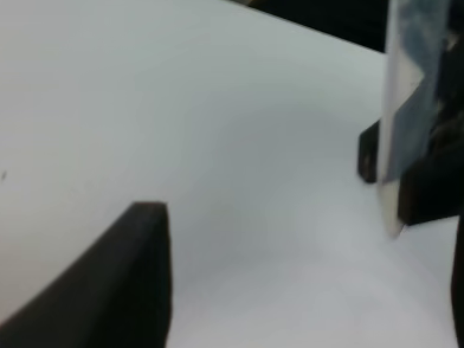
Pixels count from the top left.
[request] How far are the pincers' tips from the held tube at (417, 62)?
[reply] about 10.1 cm
